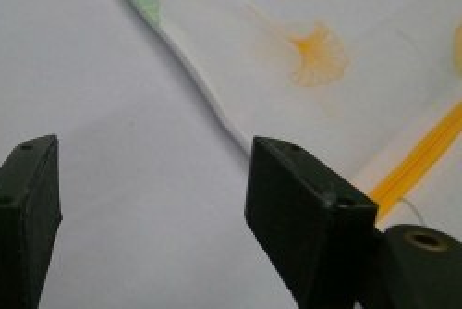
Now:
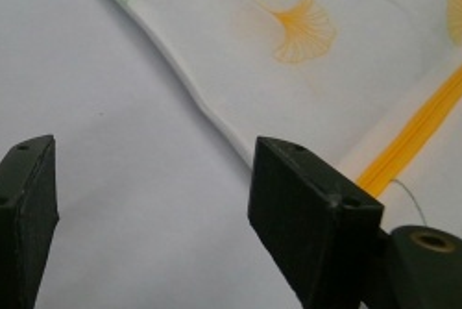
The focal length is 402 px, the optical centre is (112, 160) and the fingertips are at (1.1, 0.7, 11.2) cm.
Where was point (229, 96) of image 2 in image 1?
[250, 114]
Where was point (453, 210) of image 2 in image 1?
[457, 228]
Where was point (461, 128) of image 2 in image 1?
out of view
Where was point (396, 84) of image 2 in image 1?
[405, 110]
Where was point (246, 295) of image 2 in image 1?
[251, 299]
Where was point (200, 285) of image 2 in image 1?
[206, 288]
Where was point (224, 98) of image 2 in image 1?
[245, 116]
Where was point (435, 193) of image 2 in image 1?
[440, 212]
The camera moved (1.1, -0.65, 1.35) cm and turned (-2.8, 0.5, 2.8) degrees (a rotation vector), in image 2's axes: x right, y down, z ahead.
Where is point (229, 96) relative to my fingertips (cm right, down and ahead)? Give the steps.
Same point in image 1: (250, 114)
Lens distortion: small
Corrected for the turn = (250, 114) rotated by (2.8, -0.5, -2.8) degrees = (244, 87)
Shift in x = 244 − 229 = 15 px
Pixels from centre = 244 − 112 = 132 px
Depth = (focal length × move right − pixels from centre × move ahead) / shift = (402 × 1.1 − 132 × 1.35) / 15 = (442.2 − 178.2) / 15 = 264 / 15 = 17.6 cm
Right of the camera = (x − centre x) × depth / focal length = (229 − 112) × 17.6 / 402 = 5.1 cm
Down from the camera = (y − centre y) × depth / focal length = (96 − 160) × 17.6 / 402 = -2.8 cm
Offset = (right, down, depth) − fingertips = (5.1, -2.8, 17.6) − (1.1, 0.7, 11.2) = (4.0, -3.5, 6.4) cm
Between the fingers? no
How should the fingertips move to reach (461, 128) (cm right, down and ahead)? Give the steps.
Same point in image 1: out of view, so can't triangulate
Depth by eye ≈ 20.6 cm
Right of the camera ≈ 18.1 cm
Down from the camera ≈ -1.6 cm
Offset = (right, down, depth) − fingertips = (18.1, -1.6, 20.6) − (1.1, 0.7, 11.2) = (17.0, -2.3, 9.4) cm
Between the fingers? no
